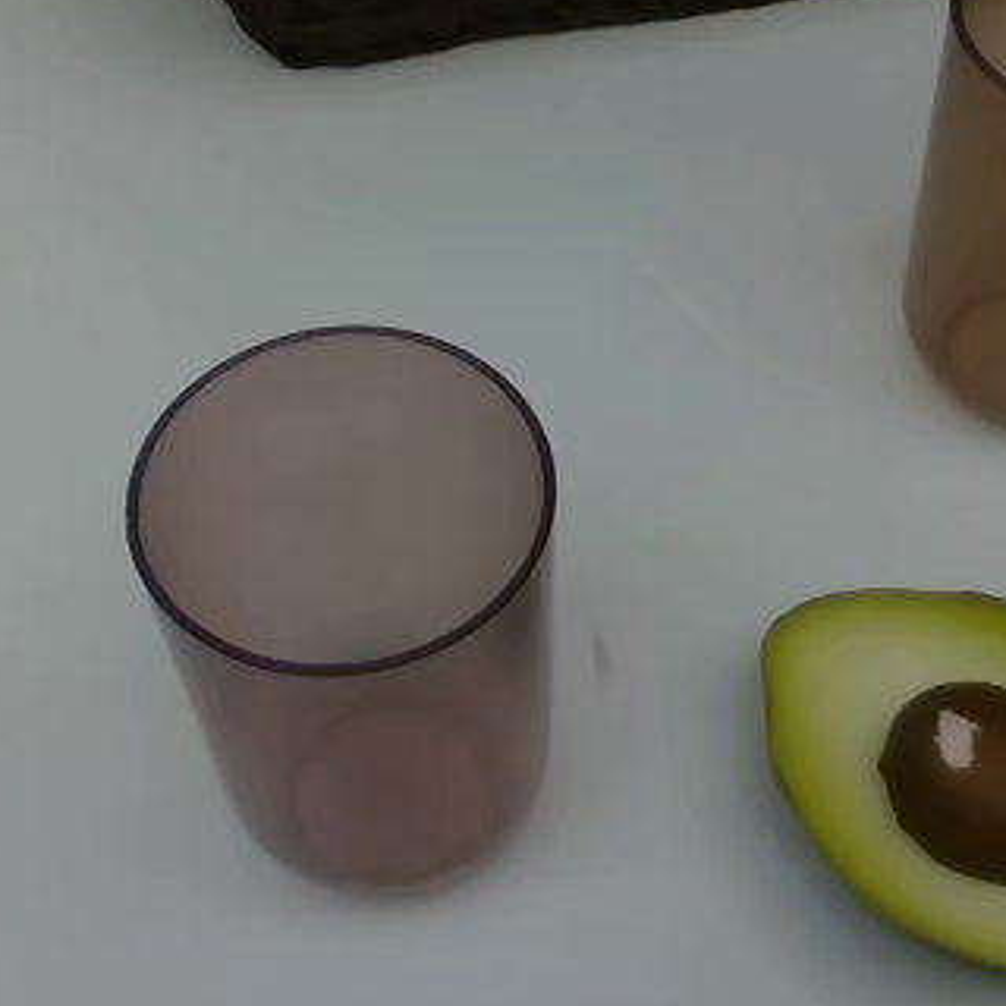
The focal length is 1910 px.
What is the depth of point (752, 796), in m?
0.391
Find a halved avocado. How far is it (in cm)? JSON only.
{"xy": [998, 771], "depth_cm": 34.0}
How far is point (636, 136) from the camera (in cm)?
50.1
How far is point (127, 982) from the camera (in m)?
0.376
